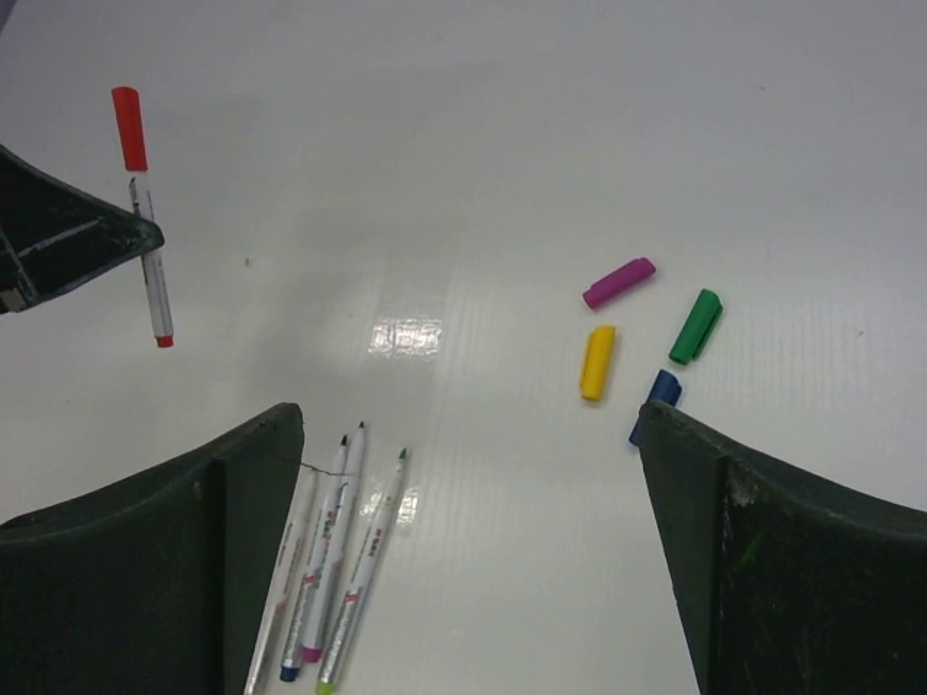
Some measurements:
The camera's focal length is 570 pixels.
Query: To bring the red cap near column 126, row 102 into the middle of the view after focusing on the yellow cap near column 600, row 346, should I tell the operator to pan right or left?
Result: Left
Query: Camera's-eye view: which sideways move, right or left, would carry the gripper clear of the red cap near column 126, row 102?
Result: Right
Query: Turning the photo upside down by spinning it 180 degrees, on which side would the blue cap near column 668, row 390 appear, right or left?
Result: Left
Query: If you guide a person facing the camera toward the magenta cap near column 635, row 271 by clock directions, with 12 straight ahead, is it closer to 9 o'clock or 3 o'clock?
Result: 9 o'clock
